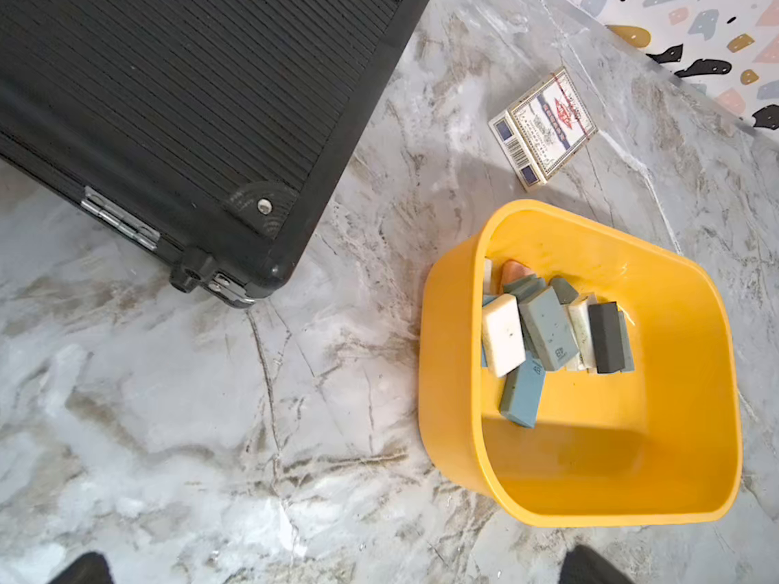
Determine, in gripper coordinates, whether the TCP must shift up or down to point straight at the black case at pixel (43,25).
up
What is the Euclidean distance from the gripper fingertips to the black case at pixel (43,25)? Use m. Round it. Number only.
0.19
